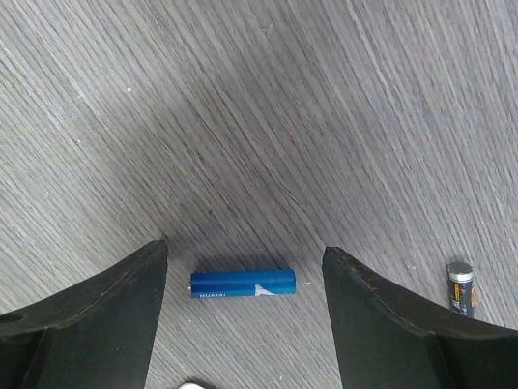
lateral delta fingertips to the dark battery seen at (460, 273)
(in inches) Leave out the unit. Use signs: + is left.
-3.7
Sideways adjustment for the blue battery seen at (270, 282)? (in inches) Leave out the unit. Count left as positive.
-0.4
